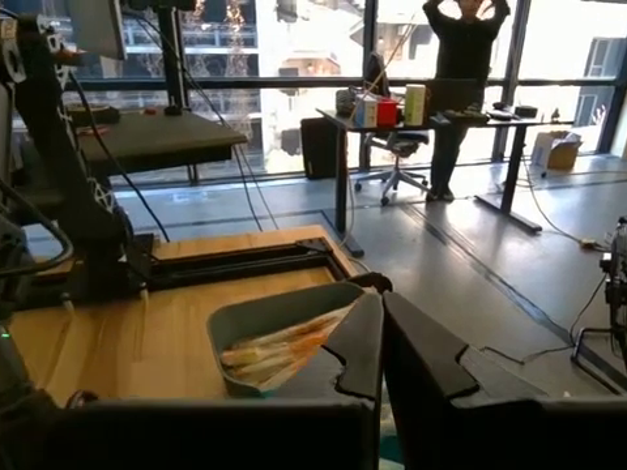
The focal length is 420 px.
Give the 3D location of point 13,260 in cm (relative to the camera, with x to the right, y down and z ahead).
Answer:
(-22.4, 1.9, 33.2)

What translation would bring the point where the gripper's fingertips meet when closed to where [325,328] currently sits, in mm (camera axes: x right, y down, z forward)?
(-4, 92, 391)

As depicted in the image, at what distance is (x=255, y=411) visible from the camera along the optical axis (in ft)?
0.114

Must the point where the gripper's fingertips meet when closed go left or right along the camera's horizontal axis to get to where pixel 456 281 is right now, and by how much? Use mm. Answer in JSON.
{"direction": "right", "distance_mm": 798}

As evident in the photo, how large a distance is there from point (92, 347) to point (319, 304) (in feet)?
1.017

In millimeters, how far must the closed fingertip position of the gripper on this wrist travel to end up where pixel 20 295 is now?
321

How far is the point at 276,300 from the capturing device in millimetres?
545

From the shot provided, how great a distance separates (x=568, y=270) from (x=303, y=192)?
2.076m

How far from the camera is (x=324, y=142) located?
3.535 meters

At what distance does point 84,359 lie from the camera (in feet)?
1.852

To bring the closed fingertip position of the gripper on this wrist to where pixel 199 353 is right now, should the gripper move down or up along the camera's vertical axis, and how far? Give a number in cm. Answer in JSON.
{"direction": "down", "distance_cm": 13.8}

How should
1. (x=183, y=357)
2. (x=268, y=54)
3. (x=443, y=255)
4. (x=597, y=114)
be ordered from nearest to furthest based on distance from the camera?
(x=183, y=357) < (x=443, y=255) < (x=268, y=54) < (x=597, y=114)

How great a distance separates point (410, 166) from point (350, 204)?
0.783m

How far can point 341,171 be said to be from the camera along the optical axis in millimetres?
2719

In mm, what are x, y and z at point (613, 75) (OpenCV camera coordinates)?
(3414, -1826, 4501)

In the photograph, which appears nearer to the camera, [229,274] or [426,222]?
[229,274]

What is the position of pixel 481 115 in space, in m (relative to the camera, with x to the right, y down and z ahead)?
(1.048, -0.746, 2.548)

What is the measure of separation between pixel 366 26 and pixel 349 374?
3934 millimetres

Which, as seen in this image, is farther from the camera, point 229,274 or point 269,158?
point 269,158

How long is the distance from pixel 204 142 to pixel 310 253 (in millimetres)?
489

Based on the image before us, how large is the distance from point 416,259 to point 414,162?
61.12 inches

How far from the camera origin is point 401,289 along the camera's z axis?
7.516 ft

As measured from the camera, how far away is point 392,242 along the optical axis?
2817 mm

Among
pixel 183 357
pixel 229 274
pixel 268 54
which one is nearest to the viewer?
pixel 183 357

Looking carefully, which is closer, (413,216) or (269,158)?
(413,216)

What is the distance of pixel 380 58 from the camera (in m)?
3.245

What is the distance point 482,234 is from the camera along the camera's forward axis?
289.9 centimetres
